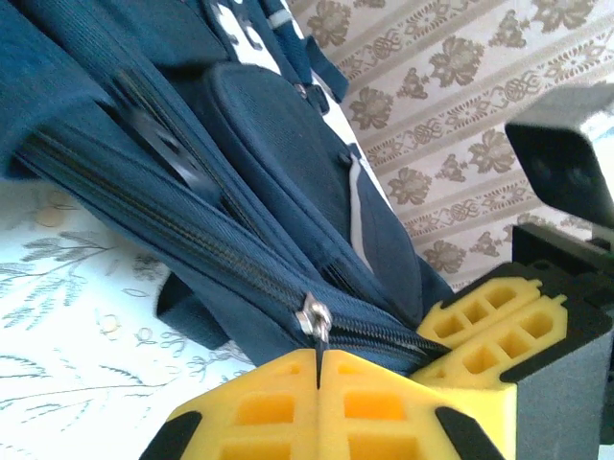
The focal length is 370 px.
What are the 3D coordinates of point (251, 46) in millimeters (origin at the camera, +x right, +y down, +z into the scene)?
(-48, -152, 306)

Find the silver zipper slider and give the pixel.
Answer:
(315, 317)

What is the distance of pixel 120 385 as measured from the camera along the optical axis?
183mm

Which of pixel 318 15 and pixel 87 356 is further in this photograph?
pixel 318 15

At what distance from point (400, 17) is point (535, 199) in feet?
1.072

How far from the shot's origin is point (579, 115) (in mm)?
113

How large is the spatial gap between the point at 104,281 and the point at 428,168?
51.2 centimetres

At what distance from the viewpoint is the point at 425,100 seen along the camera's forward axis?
21.64 inches

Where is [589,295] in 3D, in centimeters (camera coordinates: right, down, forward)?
(9.6, 2.2, 12.8)

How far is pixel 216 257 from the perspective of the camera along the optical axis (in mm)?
109

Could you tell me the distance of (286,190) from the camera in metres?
0.139

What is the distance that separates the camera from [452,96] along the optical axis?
0.534 meters

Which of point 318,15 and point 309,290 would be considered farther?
point 318,15

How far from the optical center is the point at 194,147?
12.0 cm

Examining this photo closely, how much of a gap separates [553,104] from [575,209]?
4.0 centimetres

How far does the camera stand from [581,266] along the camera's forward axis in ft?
0.473

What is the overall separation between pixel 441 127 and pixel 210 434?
0.575 meters

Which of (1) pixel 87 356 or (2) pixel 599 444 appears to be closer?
(2) pixel 599 444
